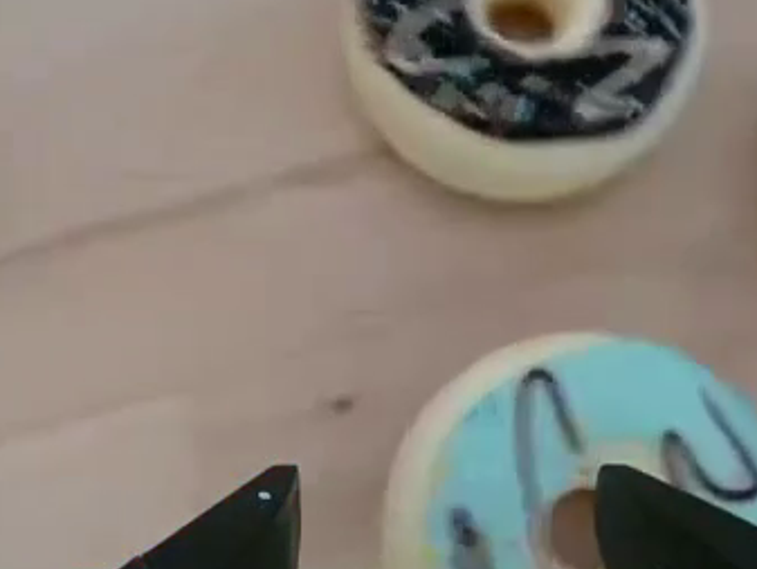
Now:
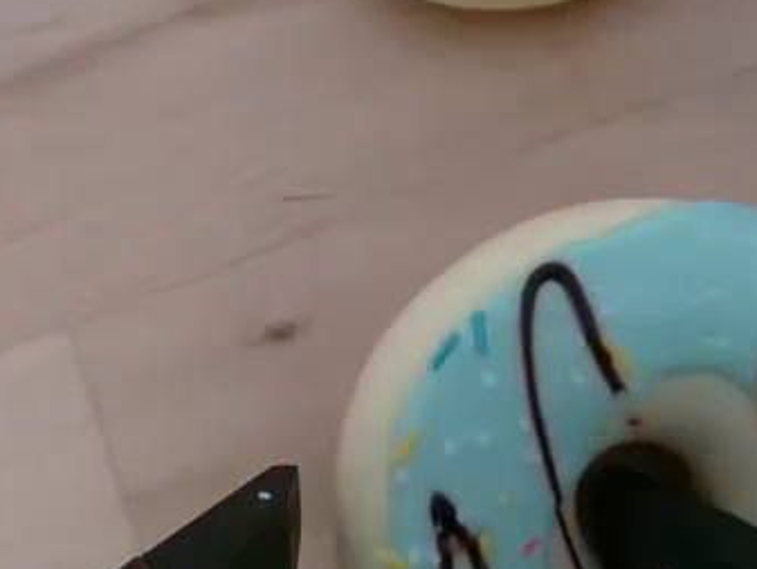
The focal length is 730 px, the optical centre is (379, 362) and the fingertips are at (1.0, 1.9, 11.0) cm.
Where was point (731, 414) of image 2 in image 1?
[647, 468]
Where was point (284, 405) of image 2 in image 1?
[340, 457]
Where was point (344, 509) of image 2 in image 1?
[390, 518]
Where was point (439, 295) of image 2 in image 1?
[468, 380]
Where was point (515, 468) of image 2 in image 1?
[512, 493]
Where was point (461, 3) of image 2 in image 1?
[477, 194]
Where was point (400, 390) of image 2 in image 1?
[438, 439]
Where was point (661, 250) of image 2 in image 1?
[606, 365]
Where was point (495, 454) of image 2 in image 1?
[499, 483]
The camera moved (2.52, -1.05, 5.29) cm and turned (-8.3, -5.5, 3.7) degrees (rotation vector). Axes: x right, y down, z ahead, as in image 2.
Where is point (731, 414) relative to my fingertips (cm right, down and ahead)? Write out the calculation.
Match in image 1: (647, 468)
Lens distortion: small
Corrected for the turn = (647, 468) rotated by (8.3, 5.5, -3.7) degrees = (730, 343)
Shift in y = 343 − 414 = -71 px
Pixels from centre = 343 − 362 = -19 px
Depth = (focal length × move down − pixels from centre × move ahead) / shift = (730 × (-1.05) − (-19) × 5.29) / (-71) = (-766.5 − (-100.51)) / (-71) = -665.99 / (-71) = 9.4 cm
Right of the camera = (x − centre x) × depth / focal length = (731 − 379) × 9.4 / 730 = 4.5 cm
Down from the camera = (y − centre y) × depth / focal length = (414 − 362) × 9.4 / 730 = 0.7 cm
Offset = (right, down, depth) − fingertips = (4.5, 0.7, 9.4) − (1.0, 1.9, 11.0) = (3.5, -1.2, -1.6) cm
If I closed now, would that point be between the fingertips? maybe
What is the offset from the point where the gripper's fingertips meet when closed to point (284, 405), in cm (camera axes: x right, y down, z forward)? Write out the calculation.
Match in image 1: (340, 457)
Lens distortion: small
Corrected for the turn = (340, 457) rotated by (8.3, 5.5, -3.7) degrees = (413, 351)
Shift in x = 413 − 284 = 129 px
Pixels from centre = 413 − 379 = 34 px
Depth = (focal length × move right − pixels from centre × move ahead) / shift = (730 × 2.52 − 34 × 5.29) / 129 = (1839.6 − 179.86) / 129 = 1659.74 / 129 = 12.9 cm
Right of the camera = (x − centre x) × depth / focal length = (284 − 379) × 12.9 / 730 = -1.7 cm
Down from the camera = (y − centre y) × depth / focal length = (405 − 362) × 12.9 / 730 = 0.8 cm
Offset = (right, down, depth) − fingertips = (-1.7, 0.8, 12.9) − (1.0, 1.9, 11.0) = (-2.7, -1.1, 1.9) cm
If I closed now, would that point be between the fingertips? no
